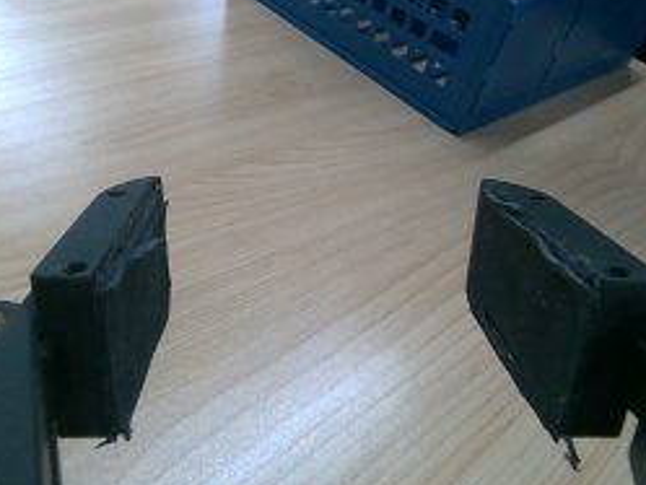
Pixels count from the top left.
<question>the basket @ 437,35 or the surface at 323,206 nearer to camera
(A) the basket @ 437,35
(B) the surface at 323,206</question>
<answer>B</answer>
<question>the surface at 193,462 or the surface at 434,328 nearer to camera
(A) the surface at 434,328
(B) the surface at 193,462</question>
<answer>B</answer>
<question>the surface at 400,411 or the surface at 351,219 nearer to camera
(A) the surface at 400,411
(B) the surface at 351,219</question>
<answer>A</answer>
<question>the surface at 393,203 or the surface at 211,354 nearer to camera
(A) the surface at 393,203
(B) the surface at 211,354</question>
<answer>B</answer>
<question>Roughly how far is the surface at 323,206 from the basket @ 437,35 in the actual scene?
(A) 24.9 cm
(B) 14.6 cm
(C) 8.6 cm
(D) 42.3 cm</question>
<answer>B</answer>
